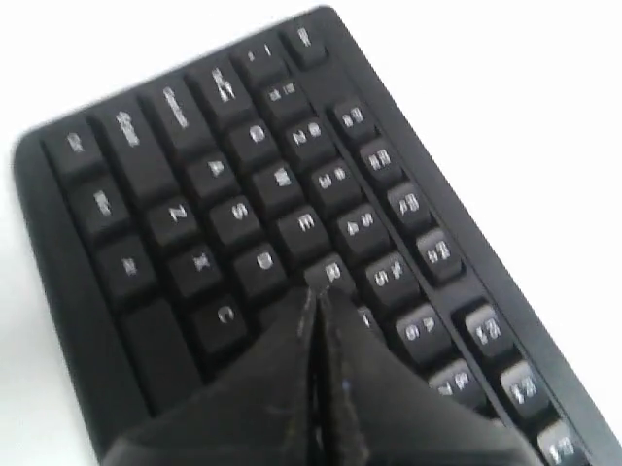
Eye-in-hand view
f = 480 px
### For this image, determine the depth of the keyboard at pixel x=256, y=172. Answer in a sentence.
As far as I can tell, the keyboard is 17.3 cm from the camera.

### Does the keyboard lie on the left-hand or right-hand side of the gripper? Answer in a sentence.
In the photo, the keyboard is found to the left of the gripper.

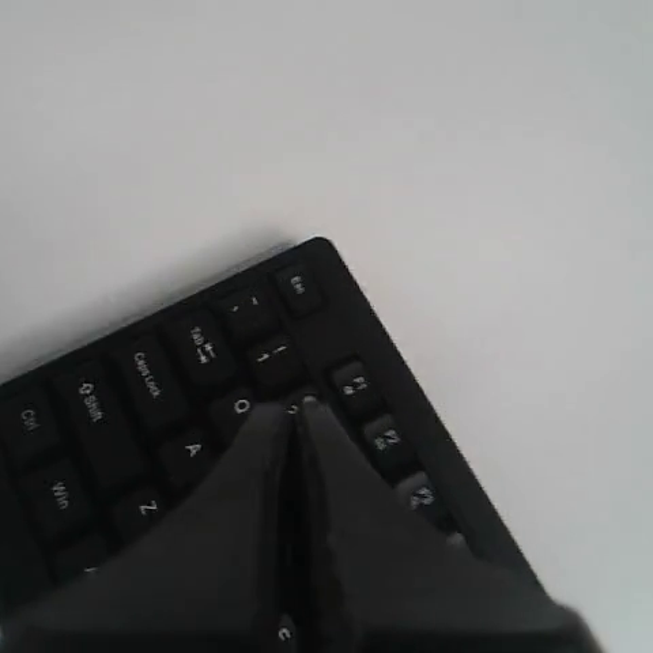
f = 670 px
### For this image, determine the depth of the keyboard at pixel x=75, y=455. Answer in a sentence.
As far as I can tell, the keyboard is 20.3 cm from the camera.

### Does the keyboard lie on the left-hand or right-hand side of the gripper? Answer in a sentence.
In the photo, the keyboard is found to the left of the gripper.

